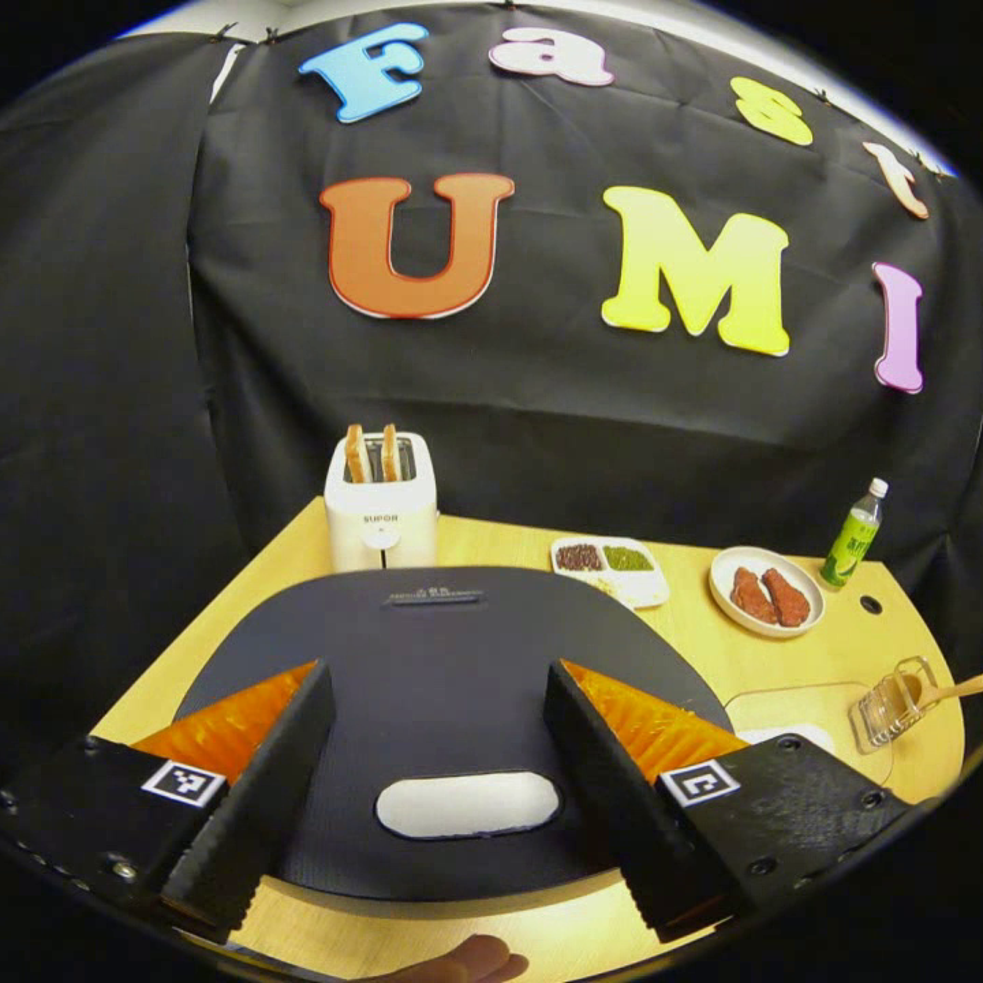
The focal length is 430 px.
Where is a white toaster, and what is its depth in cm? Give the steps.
Position in the image: (380, 512)
Opposite edges: (325, 499), (436, 493)
Size in the image = sqrt((436 - 325)^2 + (499 - 493)^2) = 111 px
True size ≈ 10.9 cm
Distance = focal length * true size / size in the image = 430 * 10.9 / 111 = 42.2 cm
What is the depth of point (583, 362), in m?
0.57
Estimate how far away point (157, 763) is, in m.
0.06
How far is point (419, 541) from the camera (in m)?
0.42
